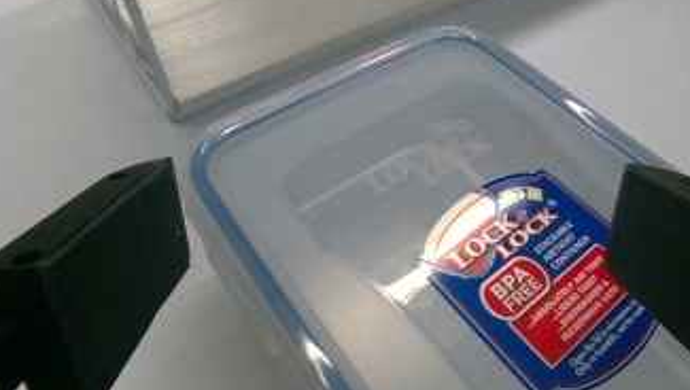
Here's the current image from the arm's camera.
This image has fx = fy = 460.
In this image, the depth of the spot at 361,208 is roughly 13 cm.
Looking through the camera, the spot at 240,30 is about 26 cm away.
The lid near 415,287 has a depth from the camera of 12 cm.
The photo places the spot at 385,149 at a depth of 14 cm.
Measured from the camera, the spot at 521,229 is 12 cm away.
The estimated depth of the spot at 364,73 from the camera is 16 cm.
The extra depth of the spot at 421,92 over the spot at 557,208 is 3 cm.
The actual distance between the lid near 415,287 and the spot at 385,149 is close to 4 cm.
